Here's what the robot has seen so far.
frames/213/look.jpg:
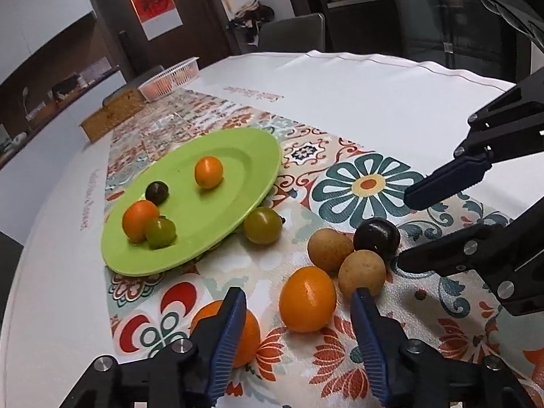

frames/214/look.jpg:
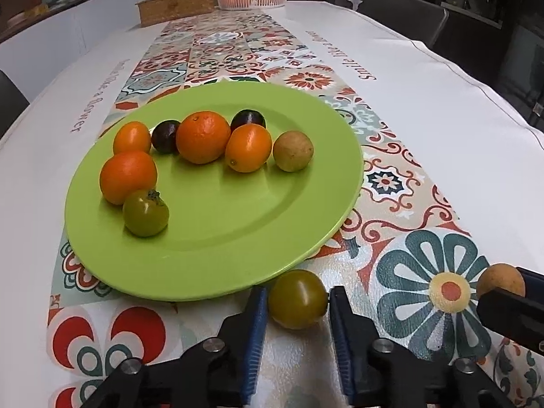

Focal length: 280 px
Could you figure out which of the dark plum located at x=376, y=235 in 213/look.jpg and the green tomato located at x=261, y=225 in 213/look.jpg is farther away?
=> green tomato
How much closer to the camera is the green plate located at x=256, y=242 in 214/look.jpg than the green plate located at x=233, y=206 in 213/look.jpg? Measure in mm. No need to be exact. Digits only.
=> 91
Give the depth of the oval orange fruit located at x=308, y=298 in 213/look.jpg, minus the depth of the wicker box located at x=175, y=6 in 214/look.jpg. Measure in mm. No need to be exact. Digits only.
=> -487
